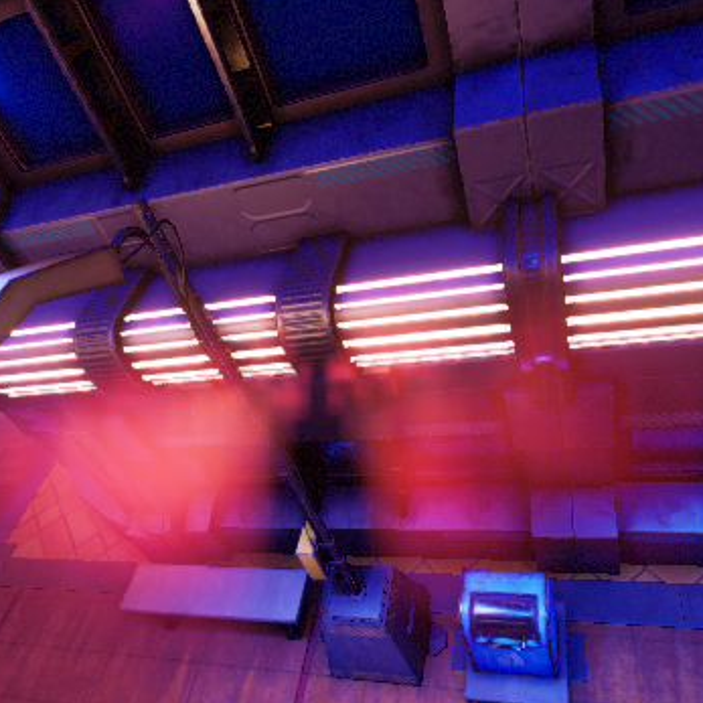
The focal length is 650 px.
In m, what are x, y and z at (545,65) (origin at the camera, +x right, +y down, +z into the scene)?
(1.21, -1.79, 4.26)

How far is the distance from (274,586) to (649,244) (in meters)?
5.65

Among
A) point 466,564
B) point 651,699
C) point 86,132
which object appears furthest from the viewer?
point 466,564

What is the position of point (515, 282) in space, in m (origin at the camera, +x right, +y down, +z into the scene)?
(0.98, -0.40, 3.98)

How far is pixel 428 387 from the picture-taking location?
6.01 meters

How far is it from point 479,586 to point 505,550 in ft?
4.44

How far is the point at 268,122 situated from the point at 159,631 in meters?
6.74

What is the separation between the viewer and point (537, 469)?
7.19 metres

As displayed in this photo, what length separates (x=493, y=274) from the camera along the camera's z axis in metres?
4.26

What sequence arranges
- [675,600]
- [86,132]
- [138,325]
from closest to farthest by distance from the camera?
[138,325] < [86,132] < [675,600]

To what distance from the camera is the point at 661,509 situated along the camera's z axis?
7.00 metres

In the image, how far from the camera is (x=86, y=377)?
5508 mm

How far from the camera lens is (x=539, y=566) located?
751 centimetres

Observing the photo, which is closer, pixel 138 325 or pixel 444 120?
pixel 444 120

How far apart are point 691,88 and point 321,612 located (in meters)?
6.69

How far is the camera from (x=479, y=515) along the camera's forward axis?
298 inches

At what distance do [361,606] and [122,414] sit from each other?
3372mm

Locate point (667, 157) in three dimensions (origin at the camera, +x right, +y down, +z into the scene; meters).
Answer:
(1.97, -1.21, 4.24)

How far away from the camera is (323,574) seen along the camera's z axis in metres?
6.36

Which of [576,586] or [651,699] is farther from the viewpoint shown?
[576,586]

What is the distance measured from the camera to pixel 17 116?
5668mm

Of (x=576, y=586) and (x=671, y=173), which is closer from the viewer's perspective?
(x=671, y=173)

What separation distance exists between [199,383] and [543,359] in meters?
3.49
